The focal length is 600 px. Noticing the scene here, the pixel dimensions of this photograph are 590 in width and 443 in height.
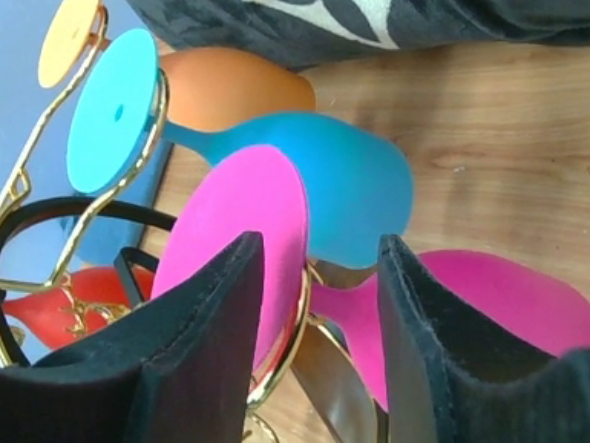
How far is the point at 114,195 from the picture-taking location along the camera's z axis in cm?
25.4

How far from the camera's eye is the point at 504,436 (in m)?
0.046

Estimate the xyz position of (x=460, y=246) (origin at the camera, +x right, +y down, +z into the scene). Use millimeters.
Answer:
(122, 18, 434)

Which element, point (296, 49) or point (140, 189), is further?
point (140, 189)

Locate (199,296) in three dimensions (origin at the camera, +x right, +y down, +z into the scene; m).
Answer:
(-0.016, 0.012, 0.103)

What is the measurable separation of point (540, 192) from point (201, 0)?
280 millimetres

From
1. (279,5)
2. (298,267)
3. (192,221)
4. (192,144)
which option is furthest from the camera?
(279,5)

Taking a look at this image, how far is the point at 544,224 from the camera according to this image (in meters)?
0.390

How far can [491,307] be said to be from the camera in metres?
0.207

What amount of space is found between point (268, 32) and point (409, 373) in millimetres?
398

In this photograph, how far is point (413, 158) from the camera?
18.97 inches

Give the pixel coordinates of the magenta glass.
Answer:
(511,304)

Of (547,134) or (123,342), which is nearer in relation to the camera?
(123,342)

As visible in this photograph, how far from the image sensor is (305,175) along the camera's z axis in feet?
0.978

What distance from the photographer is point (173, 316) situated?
0.094m

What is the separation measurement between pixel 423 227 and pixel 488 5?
7.50 inches

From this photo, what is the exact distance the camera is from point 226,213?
0.182 m

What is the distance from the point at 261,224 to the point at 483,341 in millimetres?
94
